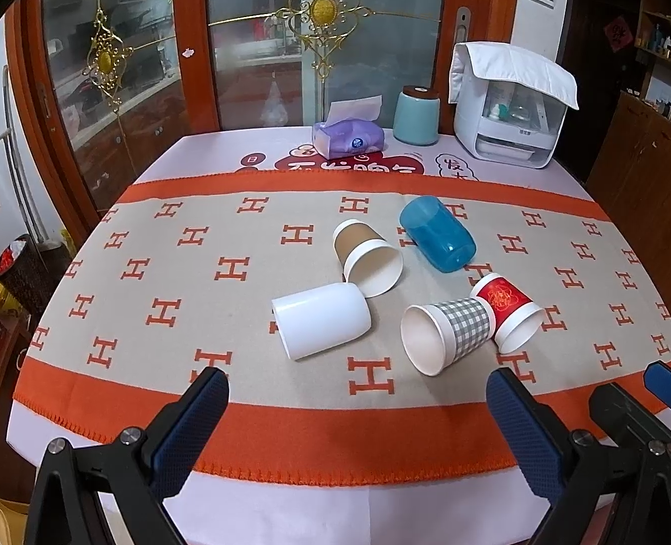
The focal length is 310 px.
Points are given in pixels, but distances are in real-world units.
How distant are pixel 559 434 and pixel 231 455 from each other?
0.278 m

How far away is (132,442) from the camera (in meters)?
0.064

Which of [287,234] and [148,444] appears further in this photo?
[287,234]

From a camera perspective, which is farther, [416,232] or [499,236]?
[499,236]

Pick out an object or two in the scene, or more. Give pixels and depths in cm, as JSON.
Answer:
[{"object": "grey checked cup", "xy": [449, 336], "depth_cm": 26.6}, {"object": "table", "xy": [306, 511], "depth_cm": 21.3}, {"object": "white appliance", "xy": [510, 109], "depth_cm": 55.9}, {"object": "red cup", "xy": [507, 312], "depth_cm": 29.0}, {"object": "purple tissue pack", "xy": [349, 136], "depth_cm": 60.6}, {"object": "white cup", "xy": [324, 320], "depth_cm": 29.6}]

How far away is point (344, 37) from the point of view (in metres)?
0.620

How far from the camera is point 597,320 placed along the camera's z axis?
1.112ft

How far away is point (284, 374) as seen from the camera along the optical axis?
0.308 metres

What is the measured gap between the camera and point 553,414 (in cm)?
6.8

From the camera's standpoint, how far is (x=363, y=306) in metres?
0.310

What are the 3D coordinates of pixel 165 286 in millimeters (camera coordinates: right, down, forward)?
(-239, 17, 389)

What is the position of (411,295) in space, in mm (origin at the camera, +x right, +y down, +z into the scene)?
(95, 28, 379)

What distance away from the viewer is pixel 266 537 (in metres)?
0.193

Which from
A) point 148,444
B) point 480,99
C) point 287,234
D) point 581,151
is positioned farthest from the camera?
point 581,151

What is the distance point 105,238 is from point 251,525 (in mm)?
535

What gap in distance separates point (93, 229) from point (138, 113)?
1.855ft

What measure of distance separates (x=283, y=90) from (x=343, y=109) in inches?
11.52

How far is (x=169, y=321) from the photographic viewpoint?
0.351m
